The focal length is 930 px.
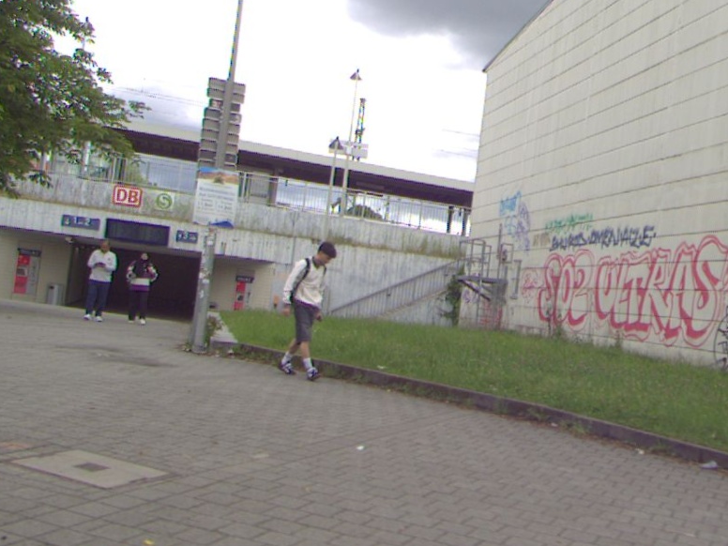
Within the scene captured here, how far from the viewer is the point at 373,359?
39.9ft

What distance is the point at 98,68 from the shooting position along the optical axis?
21.9m

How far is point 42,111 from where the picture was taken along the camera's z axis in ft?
67.6

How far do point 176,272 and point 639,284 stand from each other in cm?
3960

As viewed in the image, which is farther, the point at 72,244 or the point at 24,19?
the point at 72,244

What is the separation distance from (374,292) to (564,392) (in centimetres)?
2704

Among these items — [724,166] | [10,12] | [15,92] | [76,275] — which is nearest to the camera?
[724,166]

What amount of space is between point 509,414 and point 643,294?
30.7 feet

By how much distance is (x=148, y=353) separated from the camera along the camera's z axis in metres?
13.4

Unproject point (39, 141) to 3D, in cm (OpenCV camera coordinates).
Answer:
(-675, -269, 2110)

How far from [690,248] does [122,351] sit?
31.9 feet

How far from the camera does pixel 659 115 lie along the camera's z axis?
59.2ft

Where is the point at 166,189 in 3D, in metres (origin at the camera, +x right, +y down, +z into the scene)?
(-7.39, -3.10, 37.42)

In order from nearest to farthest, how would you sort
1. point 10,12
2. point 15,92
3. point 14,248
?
1. point 15,92
2. point 10,12
3. point 14,248

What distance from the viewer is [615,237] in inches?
765

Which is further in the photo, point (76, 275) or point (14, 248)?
point (76, 275)

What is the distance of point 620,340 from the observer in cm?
1859

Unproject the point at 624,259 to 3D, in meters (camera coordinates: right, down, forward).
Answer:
(5.49, -0.27, 18.87)

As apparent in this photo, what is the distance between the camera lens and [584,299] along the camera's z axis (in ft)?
67.8

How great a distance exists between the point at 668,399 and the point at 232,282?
29.3 m

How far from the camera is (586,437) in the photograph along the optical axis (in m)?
8.48

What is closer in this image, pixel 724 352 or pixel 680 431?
pixel 680 431

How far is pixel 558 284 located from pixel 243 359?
10855 millimetres
